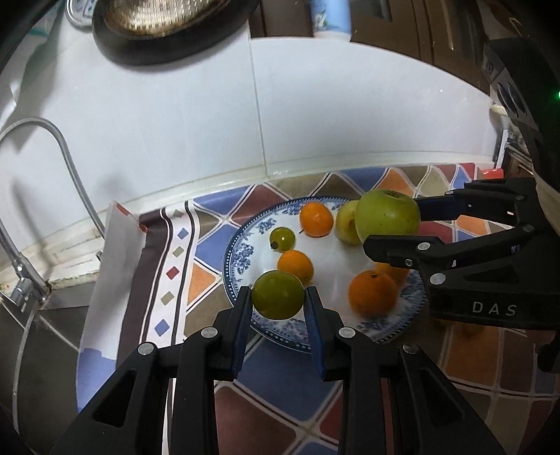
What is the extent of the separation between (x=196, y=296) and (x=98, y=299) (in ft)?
0.367

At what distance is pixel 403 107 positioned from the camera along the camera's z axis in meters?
0.269

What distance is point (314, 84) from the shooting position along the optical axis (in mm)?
233

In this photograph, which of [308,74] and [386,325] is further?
[308,74]

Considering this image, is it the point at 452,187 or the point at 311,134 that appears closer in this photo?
the point at 311,134

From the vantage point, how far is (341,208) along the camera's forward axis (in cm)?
22.2

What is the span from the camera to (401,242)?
105mm

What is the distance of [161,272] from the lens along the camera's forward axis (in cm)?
23.0

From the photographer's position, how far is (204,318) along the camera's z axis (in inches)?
7.11

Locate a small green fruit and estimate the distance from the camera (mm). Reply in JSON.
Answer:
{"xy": [278, 293], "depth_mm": 107}

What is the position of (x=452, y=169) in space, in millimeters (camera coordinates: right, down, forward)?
(367, -143, 324)

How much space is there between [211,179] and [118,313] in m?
0.216

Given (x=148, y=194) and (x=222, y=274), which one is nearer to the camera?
(x=222, y=274)

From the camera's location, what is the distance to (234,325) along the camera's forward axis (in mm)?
82

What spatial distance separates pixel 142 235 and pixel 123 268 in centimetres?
7.2

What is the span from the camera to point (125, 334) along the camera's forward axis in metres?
0.167

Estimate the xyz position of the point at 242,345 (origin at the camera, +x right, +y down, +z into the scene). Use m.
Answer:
(-0.014, 0.044, 0.080)

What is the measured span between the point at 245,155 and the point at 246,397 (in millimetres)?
279
